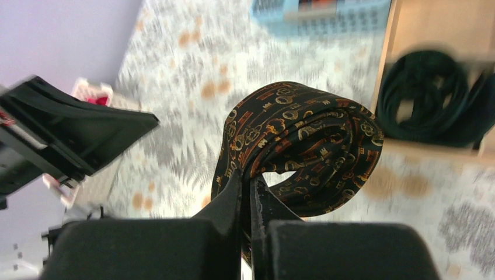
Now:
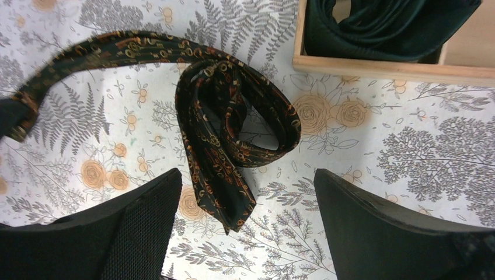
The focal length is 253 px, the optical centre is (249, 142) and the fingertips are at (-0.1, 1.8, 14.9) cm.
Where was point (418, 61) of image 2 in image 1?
[467, 149]
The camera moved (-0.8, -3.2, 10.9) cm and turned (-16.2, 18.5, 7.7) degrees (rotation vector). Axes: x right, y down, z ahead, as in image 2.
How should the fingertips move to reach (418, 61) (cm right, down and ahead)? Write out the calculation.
In image 1: (467, 149)
Lens distortion: small
Corrected for the turn = (467, 149) rotated by (16.2, -18.5, -7.7) degrees = (353, 61)
Disparity in x = 353 - 418 = -65 px
Pixels from centre = 353 - 249 = 104 px
Depth = (focal length * move right - pixels from centre * move ahead) / disparity = (253 * (-0.8) - 104 * 10.9) / (-65) = (-202.4 - 1133.6) / (-65) = -1336 / (-65) = 20.6 cm
Right of the camera: about 14.0 cm
Down from the camera: about -6.7 cm
Offset = (right, down, depth) - fingertips = (14.0, -6.7, 20.6) - (-0.1, 1.8, 14.9) = (14.1, -8.5, 5.7) cm
Would the fingertips close on that exact spot? no
